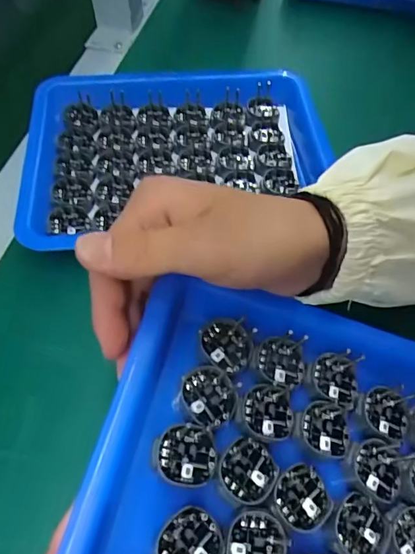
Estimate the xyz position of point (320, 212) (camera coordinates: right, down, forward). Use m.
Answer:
(0.050, -0.028, 0.195)

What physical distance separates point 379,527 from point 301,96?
315 mm

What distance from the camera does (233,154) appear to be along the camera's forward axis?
337 millimetres

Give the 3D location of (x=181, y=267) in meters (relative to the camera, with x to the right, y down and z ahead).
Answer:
(-0.010, -0.004, 0.176)

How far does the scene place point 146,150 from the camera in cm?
33.0

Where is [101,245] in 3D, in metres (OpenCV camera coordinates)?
(-0.042, -0.012, 0.178)

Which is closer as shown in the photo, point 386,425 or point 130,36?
point 386,425

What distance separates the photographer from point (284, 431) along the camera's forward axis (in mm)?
209

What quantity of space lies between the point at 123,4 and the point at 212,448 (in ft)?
1.336

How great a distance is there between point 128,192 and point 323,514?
22.9cm

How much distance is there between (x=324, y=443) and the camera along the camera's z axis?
0.211 meters

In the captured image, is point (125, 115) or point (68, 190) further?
point (125, 115)

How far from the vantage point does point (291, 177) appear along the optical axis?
0.329 m

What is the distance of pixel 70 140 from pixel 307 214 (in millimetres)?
219

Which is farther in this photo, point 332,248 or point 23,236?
point 23,236

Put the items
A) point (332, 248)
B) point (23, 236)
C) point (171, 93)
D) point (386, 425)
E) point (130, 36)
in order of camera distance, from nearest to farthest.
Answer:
point (332, 248), point (386, 425), point (23, 236), point (171, 93), point (130, 36)

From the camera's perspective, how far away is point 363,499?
7.97 inches

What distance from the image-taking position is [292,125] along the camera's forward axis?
37.5cm

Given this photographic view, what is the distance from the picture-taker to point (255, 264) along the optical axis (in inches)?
7.03

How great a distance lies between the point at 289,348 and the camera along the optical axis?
22.9 centimetres

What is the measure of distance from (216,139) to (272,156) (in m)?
0.046

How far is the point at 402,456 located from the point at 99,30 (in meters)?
0.439

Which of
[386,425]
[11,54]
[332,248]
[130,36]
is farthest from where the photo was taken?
[11,54]
